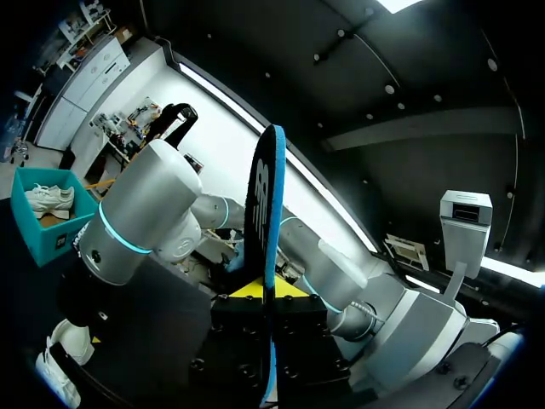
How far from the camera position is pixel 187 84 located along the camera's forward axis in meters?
2.564

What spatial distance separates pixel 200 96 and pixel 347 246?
4614 mm

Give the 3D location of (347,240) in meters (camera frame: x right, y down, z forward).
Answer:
(1.870, 0.774, 4.063)

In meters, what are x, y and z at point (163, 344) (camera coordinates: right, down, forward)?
(-0.338, 0.428, 0.368)

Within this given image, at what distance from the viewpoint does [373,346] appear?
1.030 feet

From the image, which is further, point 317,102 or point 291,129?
point 291,129

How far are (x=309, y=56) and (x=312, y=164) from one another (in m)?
1.876

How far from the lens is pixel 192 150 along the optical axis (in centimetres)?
273.4

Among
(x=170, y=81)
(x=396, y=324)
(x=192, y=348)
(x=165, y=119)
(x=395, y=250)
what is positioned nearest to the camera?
(x=396, y=324)

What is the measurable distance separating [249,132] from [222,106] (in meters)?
0.735

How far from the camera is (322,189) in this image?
132.35 inches

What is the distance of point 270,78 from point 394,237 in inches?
156.99

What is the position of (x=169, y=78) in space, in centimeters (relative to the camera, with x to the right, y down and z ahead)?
(-199.2, -253.9, 239.7)

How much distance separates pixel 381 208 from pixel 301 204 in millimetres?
1978

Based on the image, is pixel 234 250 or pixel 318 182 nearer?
pixel 234 250

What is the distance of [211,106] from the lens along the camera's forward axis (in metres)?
2.783

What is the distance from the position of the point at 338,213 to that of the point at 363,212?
1.885 ft

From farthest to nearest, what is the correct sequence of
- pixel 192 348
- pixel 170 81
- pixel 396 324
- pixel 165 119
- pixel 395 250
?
pixel 395 250 → pixel 170 81 → pixel 165 119 → pixel 192 348 → pixel 396 324

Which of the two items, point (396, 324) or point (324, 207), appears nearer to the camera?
point (396, 324)

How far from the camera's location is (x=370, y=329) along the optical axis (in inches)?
14.63

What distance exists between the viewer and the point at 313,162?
313.4 centimetres

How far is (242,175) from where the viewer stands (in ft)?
10.125

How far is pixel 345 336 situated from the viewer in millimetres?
359
